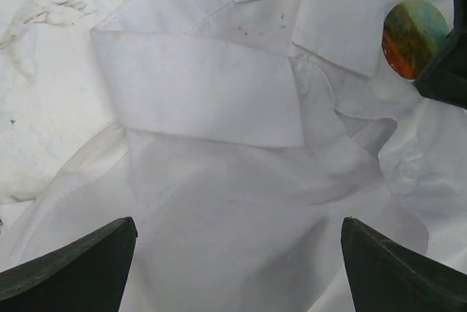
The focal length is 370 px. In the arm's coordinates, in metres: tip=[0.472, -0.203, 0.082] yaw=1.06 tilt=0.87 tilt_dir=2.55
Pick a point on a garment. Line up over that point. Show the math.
Garment: pixel (270, 125)
Where the gripper would land: (231, 216)
Gap right in the picture: about 0.020 m
Gap up in the picture: about 0.048 m
Picture right, in the arm's axes = (cos(yaw), sin(yaw)) = (cos(1.06), sin(1.06)) = (0.489, 0.872)
Picture up, in the arm's axes = (-sin(yaw), cos(yaw)) = (-0.872, 0.489)
Move = gap right * picture right + gap up * picture up = 0.020 * (0.489, 0.872) + 0.048 * (-0.872, 0.489) = (-0.032, 0.041) m
New position = tip + move = (0.472, -0.203) + (-0.032, 0.041) = (0.440, -0.162) m
Length of the move = sqrt((-0.032)^2 + 0.041^2) = 0.052 m
Lined up to begin with (within 0.02 m)? 0.052 >= 0.02, so no
